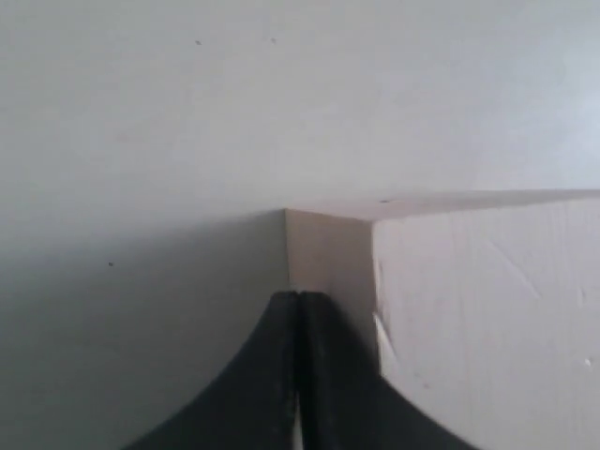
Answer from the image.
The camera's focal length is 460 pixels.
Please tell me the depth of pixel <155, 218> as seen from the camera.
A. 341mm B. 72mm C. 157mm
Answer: C
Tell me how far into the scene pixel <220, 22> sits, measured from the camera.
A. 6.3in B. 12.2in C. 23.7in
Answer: A
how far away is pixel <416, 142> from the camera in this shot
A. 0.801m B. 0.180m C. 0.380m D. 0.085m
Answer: B
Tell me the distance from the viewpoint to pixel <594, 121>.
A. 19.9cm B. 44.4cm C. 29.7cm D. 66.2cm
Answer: A
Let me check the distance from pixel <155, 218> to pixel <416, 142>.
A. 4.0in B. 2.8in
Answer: A
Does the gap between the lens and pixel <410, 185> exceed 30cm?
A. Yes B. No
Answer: B
